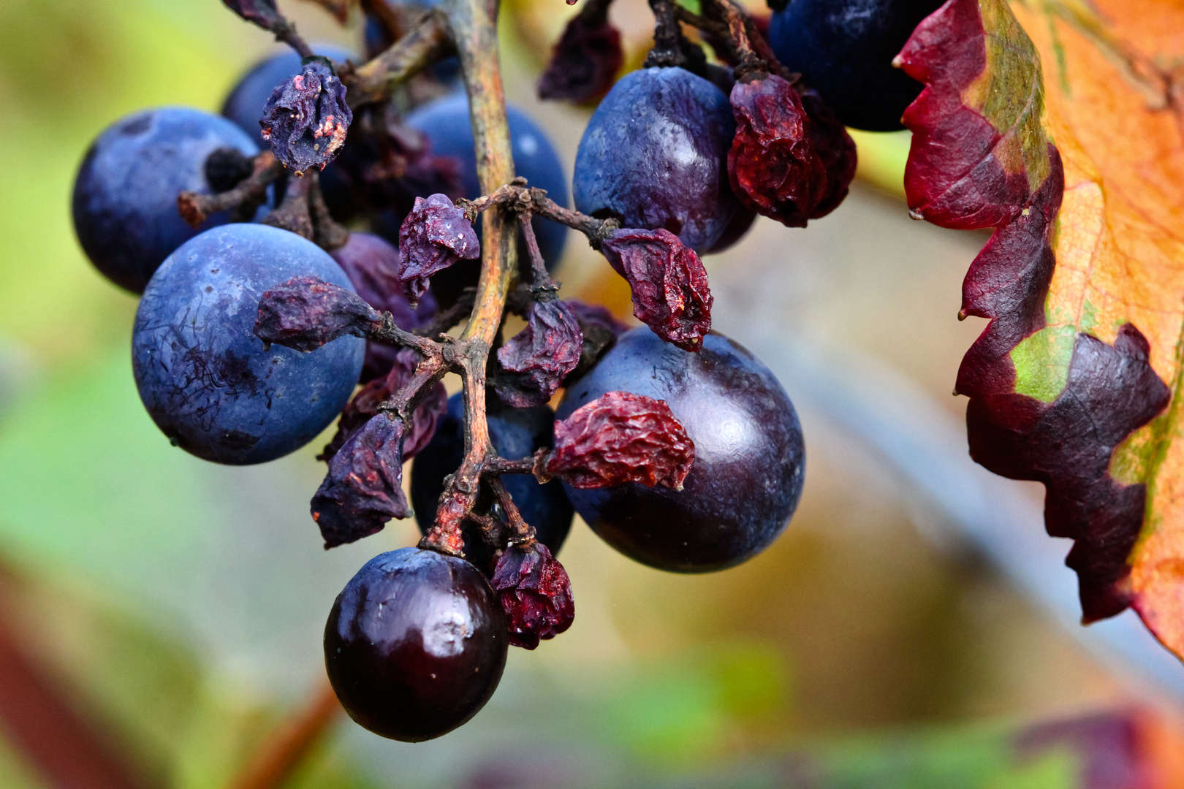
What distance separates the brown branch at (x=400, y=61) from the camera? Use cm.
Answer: I'd say 10.5 centimetres.
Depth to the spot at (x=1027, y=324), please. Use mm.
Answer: Somewhere near 90 millimetres.
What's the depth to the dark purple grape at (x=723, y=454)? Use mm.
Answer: Close to 93 millimetres.
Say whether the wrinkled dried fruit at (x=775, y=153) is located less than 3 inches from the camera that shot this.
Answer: no
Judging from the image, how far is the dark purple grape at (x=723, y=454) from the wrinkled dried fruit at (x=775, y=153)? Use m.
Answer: It comes to 0.019 metres.
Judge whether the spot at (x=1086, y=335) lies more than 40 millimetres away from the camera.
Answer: yes
